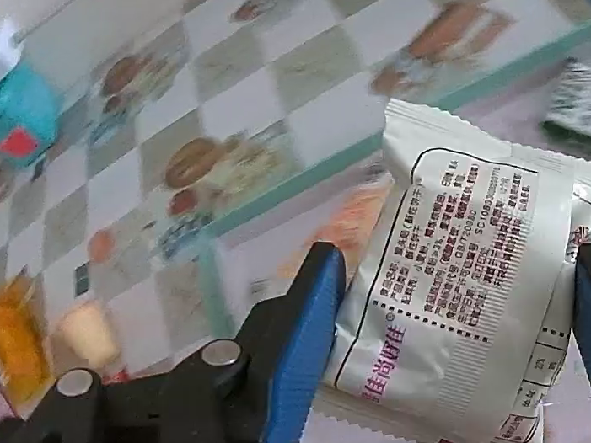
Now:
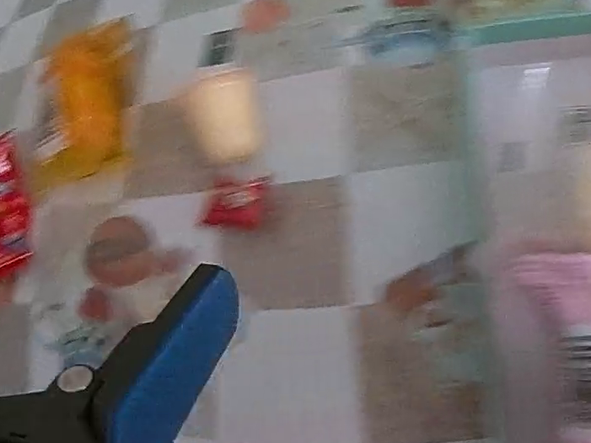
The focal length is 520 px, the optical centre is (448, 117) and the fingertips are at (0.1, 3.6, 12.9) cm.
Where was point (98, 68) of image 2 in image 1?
[13, 316]
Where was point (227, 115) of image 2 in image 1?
[90, 335]
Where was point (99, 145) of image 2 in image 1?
[30, 373]
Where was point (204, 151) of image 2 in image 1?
[86, 362]
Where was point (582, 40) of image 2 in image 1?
[289, 204]
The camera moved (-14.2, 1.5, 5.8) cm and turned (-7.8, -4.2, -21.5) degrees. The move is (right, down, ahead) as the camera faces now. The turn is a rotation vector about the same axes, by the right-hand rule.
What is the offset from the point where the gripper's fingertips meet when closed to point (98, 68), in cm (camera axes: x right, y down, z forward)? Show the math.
Same point in image 1: (13, 316)
Lens distortion: too large to triangulate
Estimated depth ≈ 25.6 cm
Right of the camera ≈ -20.7 cm
Down from the camera ≈ -2.9 cm
Offset = (right, down, depth) - fingertips = (-20.7, -2.9, 25.6) - (0.1, 3.6, 12.9) = (-20.8, -6.5, 12.7) cm
Between the fingers? no
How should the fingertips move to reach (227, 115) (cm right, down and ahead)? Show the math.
Same point in image 1: (90, 335)
Lens distortion: too large to triangulate
Estimated depth ≈ 22.7 cm
Right of the camera ≈ -10.3 cm
Down from the camera ≈ -0.1 cm
Offset = (right, down, depth) - fingertips = (-10.3, -0.1, 22.7) - (0.1, 3.6, 12.9) = (-10.4, -3.7, 9.8) cm
Between the fingers? no
